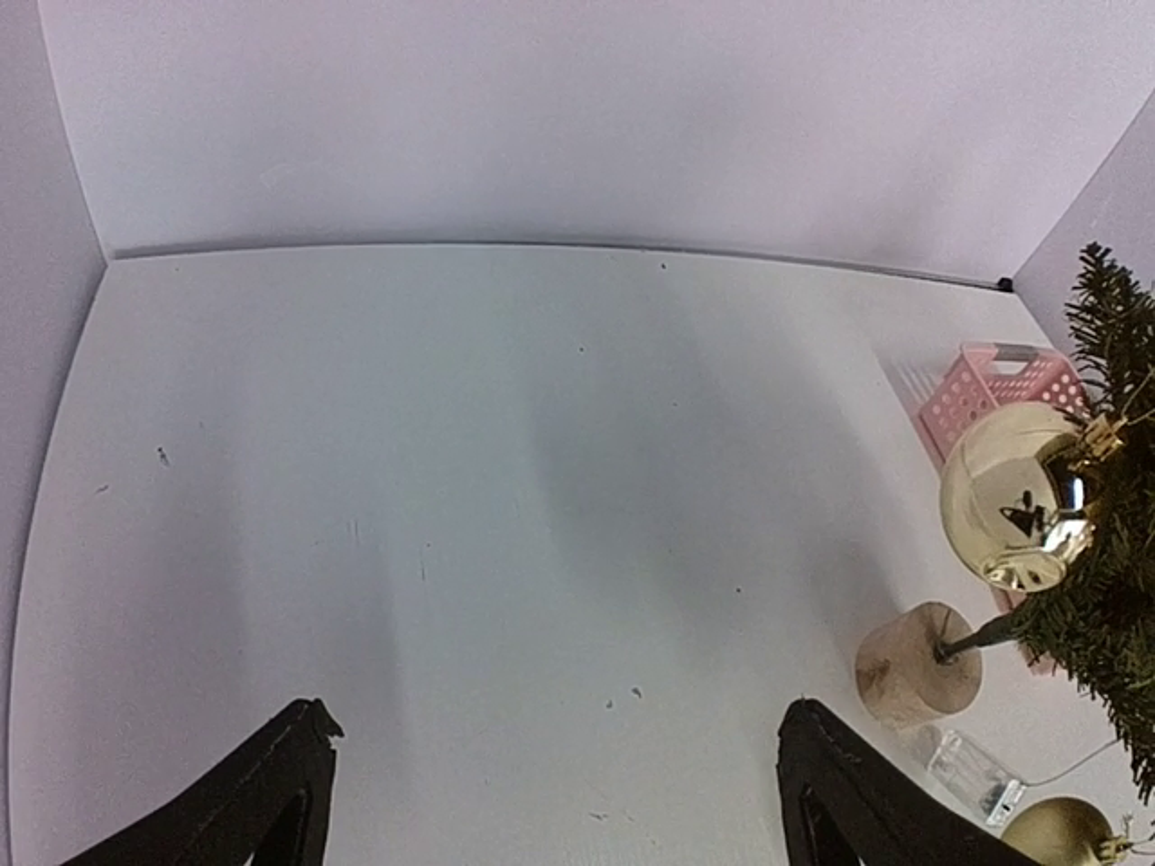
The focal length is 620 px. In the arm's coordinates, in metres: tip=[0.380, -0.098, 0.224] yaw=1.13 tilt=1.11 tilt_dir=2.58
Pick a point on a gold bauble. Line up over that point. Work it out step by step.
Gold bauble: at (1020, 491)
Spot straight below the gripper: (456, 794)
Gap right in the picture ≈ 0.132 m
Gap up in the picture ≈ 0.057 m
Picture right, in the arm's axes = (cos(yaw), sin(yaw)) = (cos(1.13), sin(1.13)) = (0.427, 0.904)
Picture up, in the arm's axes = (-sin(yaw), cos(yaw)) = (-0.904, 0.427)
Move = gap right × picture right + gap up × picture up = 0.132 × (0.427, 0.904) + 0.057 × (-0.904, 0.427) = (0.005, 0.144) m
New position = tip + move = (0.380, -0.098) + (0.005, 0.144) = (0.385, 0.046) m
Length of the move = √(0.005² + 0.144²) = 0.144 m
Lined up before moving (within 0.02 m)? 0.144 ≥ 0.02, so no
